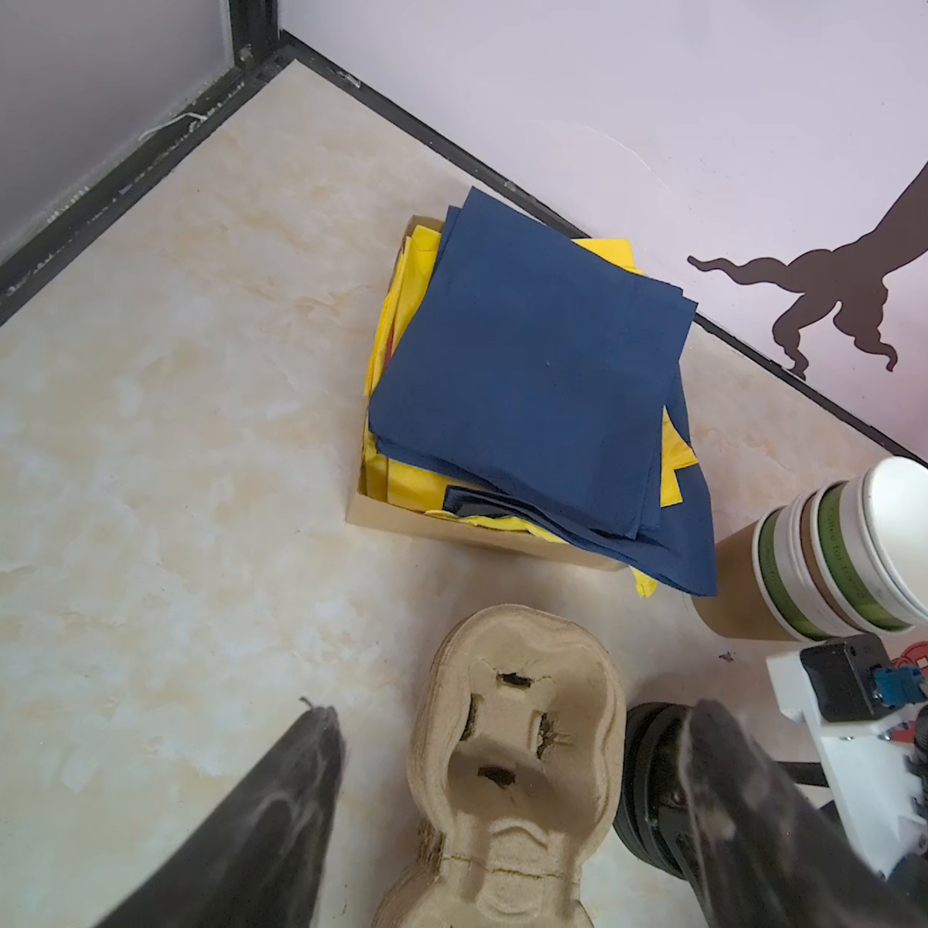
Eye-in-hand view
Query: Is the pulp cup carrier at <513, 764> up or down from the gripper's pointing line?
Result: down
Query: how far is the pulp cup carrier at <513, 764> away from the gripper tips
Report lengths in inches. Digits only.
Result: 8.9
